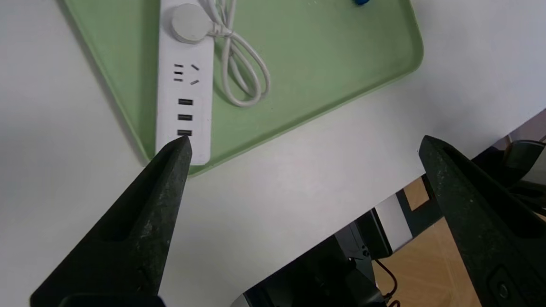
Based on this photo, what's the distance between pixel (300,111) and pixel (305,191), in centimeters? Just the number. 9.6
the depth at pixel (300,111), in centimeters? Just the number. 35.9
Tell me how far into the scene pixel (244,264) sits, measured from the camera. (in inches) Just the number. 13.4
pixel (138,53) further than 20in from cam nope
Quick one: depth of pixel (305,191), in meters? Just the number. 0.367
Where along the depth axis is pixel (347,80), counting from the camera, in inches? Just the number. 15.1
